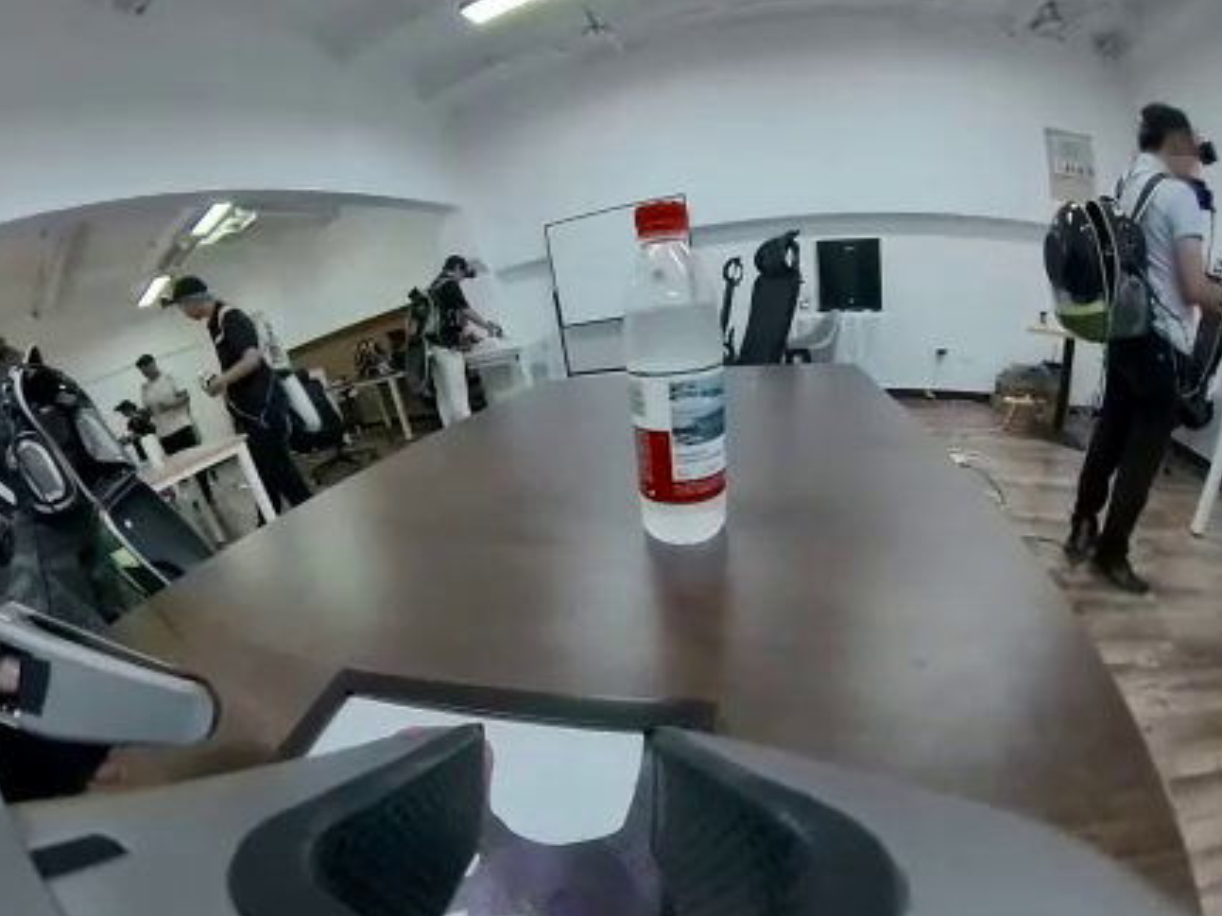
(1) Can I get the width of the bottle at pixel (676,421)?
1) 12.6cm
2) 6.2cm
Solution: 2
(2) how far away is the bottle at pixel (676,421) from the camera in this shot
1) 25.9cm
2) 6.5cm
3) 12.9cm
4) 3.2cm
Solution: 1
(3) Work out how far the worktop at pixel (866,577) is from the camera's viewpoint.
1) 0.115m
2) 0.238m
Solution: 2
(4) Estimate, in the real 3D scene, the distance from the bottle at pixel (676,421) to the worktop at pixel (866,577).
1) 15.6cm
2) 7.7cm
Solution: 1
